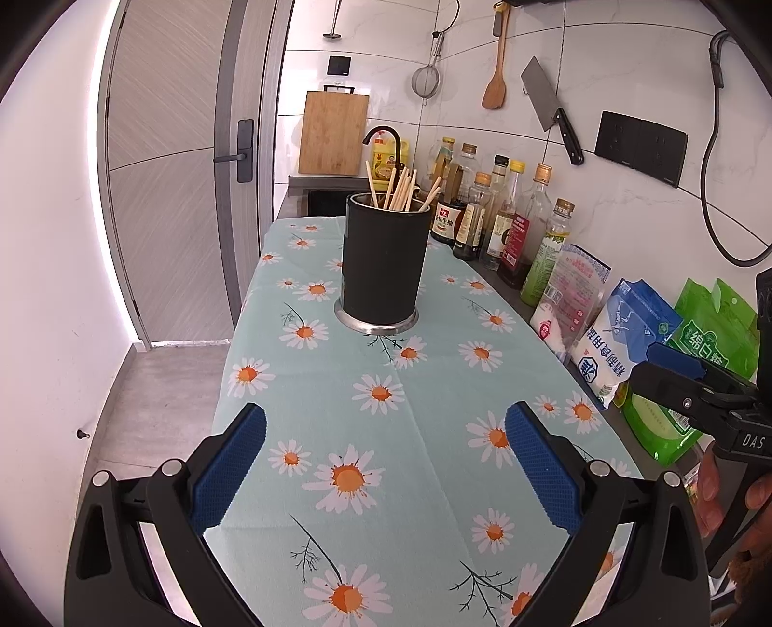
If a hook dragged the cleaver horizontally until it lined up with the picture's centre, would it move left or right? left
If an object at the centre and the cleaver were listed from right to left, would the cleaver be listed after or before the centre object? before
